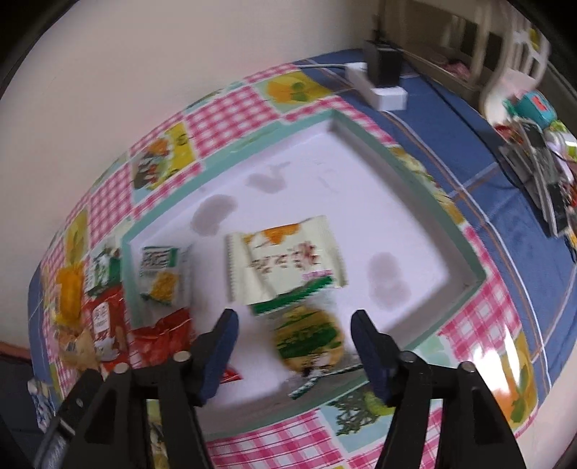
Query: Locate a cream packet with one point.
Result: (285, 259)
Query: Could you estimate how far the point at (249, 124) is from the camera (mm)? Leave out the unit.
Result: 259
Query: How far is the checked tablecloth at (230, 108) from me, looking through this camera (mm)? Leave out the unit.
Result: 276
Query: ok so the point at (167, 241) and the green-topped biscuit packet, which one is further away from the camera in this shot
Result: point at (167, 241)
